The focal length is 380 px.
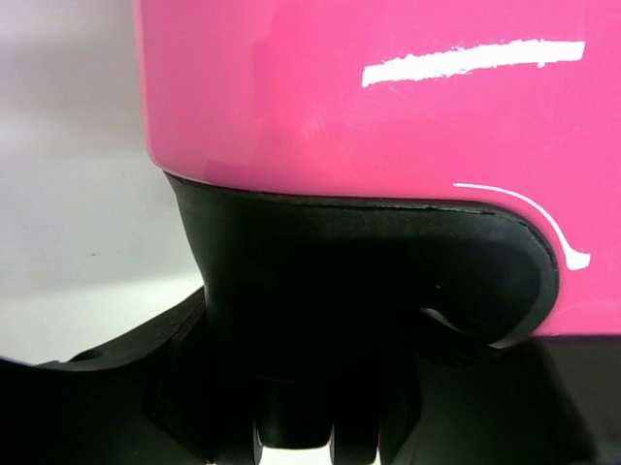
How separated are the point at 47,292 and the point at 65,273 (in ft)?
0.065

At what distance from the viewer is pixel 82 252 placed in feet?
0.858

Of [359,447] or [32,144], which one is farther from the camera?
[32,144]

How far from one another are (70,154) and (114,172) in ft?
0.090

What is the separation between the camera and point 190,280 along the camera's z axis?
28.2 cm

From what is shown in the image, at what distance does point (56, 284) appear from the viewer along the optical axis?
0.871 ft

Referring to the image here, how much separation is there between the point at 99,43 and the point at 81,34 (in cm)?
1.0

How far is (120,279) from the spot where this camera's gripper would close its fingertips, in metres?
0.182

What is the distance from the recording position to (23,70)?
22.1 centimetres

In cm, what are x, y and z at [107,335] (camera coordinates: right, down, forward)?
(-15.7, 7.8, 28.5)

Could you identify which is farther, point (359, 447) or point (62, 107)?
point (62, 107)

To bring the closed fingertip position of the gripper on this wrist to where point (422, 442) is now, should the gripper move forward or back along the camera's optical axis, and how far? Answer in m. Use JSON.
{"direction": "back", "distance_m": 0.120}

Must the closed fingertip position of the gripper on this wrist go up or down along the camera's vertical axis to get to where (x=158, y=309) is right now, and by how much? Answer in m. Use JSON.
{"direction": "down", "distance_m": 0.039}

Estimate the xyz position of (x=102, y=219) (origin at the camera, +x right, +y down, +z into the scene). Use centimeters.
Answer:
(-14.4, -0.9, 25.6)

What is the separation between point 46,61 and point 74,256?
12.4 cm

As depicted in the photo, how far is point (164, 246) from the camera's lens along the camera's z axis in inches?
10.64

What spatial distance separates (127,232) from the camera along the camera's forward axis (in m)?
0.262

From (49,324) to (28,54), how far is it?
0.181 metres

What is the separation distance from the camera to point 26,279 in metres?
0.261

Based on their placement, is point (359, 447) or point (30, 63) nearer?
point (359, 447)

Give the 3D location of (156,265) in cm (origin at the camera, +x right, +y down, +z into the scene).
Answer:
(-11.4, 2.4, 27.4)

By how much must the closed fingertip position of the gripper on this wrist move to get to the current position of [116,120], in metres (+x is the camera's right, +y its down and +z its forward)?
(-0.118, -0.090, 0.089)

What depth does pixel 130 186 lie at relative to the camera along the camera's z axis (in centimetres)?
25.3

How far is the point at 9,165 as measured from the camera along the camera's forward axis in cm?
23.6

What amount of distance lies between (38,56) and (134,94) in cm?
5.4
